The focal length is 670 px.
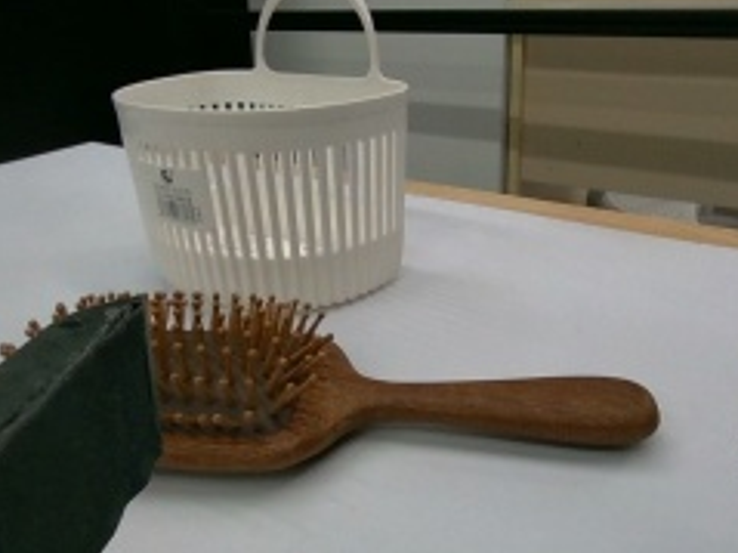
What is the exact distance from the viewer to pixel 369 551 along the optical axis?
0.638 feet

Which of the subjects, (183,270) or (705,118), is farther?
(705,118)

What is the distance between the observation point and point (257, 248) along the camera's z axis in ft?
1.05

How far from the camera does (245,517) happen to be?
0.21m

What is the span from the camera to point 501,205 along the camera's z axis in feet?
1.81

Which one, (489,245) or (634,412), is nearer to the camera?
(634,412)

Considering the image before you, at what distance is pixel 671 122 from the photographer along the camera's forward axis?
134.6 cm

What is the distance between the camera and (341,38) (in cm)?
170.4

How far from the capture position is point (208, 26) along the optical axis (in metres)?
1.49

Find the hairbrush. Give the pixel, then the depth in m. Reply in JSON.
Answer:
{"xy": [356, 390], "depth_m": 0.243}

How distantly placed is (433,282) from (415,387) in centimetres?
13.2

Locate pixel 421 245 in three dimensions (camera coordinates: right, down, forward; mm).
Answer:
(33, -19, 416)

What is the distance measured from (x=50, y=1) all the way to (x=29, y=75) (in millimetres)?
135

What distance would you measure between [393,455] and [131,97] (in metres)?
0.25

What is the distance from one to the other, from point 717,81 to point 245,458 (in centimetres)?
133.1

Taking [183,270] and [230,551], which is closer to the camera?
[230,551]

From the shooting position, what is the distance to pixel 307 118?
0.962 ft

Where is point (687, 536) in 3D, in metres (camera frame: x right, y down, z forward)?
(0.093, 0.076, 0.191)
